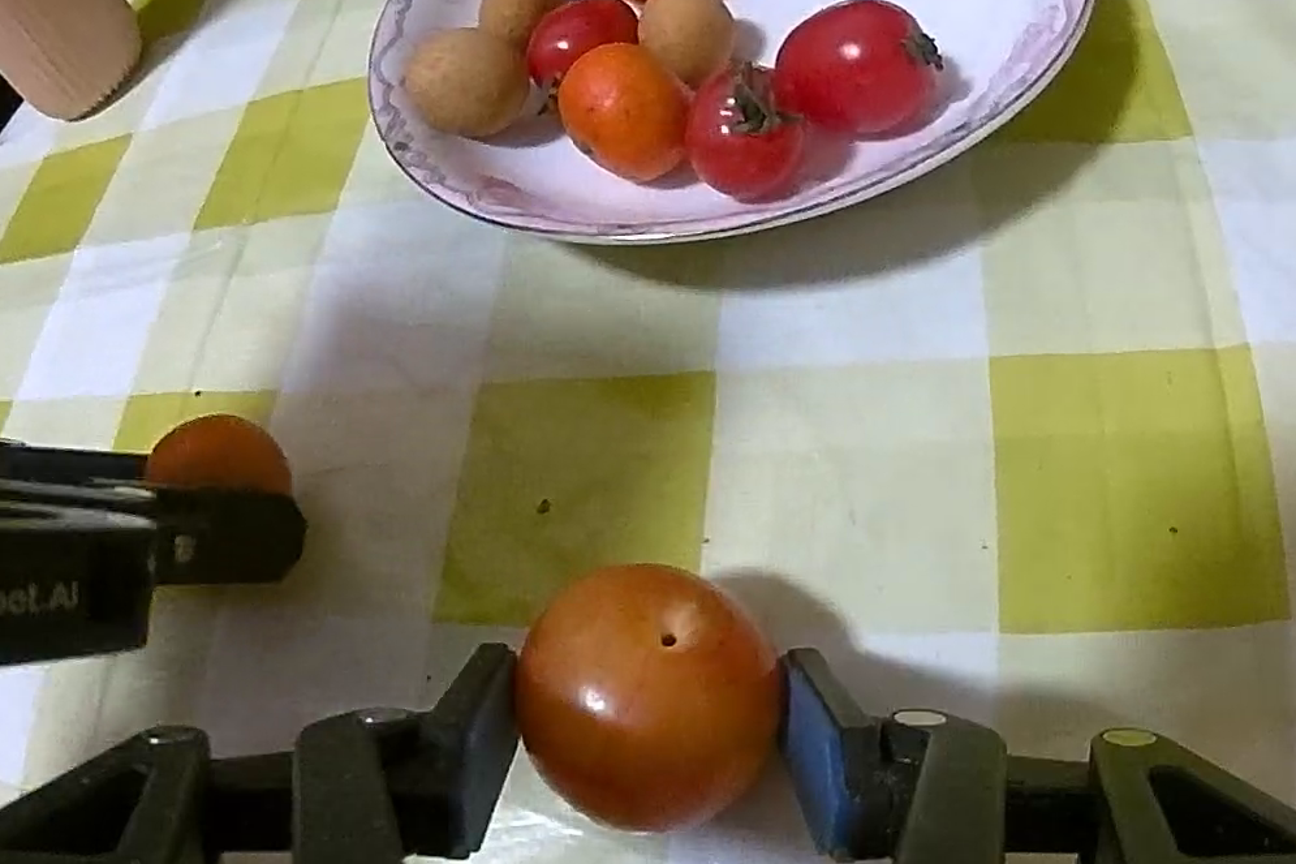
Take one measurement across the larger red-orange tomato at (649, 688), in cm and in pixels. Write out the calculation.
Actual span ≈ 3.7 cm
Edges: (649, 564), (649, 833)
Apparent span = 833 - 564 = 269 px
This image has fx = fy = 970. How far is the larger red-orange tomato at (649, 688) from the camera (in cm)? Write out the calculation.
Distance = focal length × actual span / apparent span = 970 × 3.7 / 269 = 13.3 cm
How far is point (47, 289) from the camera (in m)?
0.283
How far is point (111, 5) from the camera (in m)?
0.309
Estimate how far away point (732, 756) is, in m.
0.123
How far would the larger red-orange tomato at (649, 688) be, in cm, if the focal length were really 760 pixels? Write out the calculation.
Distance = focal length × actual span / apparent span = 760 × 3.7 / 269 = 10.5 cm
